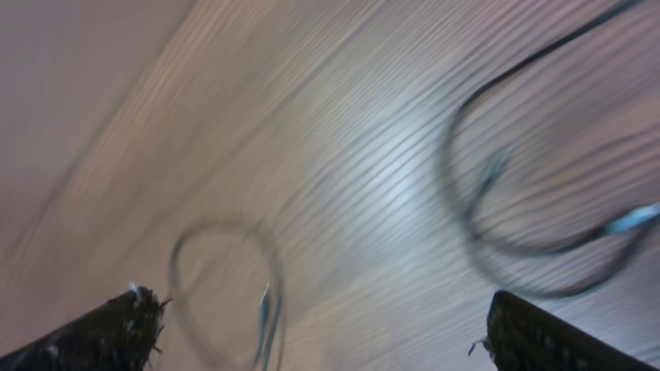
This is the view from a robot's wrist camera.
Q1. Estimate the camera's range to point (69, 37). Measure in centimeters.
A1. Point (69, 37) sits about 35.7 cm away.

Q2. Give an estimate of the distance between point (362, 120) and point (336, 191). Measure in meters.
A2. It comes to 0.079 m.

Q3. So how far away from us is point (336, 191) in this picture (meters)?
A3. 0.356 m or so.

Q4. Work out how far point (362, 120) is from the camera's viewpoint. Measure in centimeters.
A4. 33.7 cm.

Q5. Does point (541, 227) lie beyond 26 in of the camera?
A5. No

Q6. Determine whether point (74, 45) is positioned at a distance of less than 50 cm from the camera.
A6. Yes

